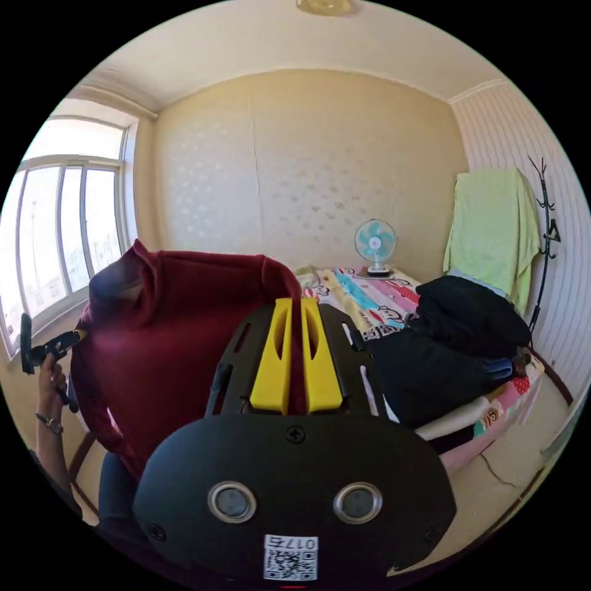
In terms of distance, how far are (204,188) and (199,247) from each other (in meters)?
0.652

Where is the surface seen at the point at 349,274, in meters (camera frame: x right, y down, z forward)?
(0.506, -0.249, 1.563)

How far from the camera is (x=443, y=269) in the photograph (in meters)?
1.718

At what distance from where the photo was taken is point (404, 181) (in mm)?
1354

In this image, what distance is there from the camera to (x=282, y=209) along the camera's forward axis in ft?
5.111

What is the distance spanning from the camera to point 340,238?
5.408ft

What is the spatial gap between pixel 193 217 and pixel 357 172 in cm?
179.6

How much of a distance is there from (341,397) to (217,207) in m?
1.984

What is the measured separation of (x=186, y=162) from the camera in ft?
4.331

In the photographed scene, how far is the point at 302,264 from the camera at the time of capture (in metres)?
1.760

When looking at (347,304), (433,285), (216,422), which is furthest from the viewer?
(347,304)

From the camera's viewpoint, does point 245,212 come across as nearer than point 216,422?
No

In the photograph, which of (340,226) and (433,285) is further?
(340,226)

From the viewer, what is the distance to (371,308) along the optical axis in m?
0.992

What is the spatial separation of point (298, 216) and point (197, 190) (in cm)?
115.4

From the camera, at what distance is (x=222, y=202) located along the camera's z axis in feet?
5.006

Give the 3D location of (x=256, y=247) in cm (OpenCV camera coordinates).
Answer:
(-40.5, -55.3, 170.8)

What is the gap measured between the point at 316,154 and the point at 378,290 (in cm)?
141.2

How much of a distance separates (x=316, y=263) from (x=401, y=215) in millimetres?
1079

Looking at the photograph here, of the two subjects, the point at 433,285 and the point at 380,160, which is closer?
the point at 433,285

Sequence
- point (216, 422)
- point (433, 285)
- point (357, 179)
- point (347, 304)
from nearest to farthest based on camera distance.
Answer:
point (216, 422)
point (433, 285)
point (347, 304)
point (357, 179)

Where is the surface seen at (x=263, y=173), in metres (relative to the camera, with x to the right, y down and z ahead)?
(-0.313, -1.253, 1.415)

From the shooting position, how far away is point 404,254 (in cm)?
167.3
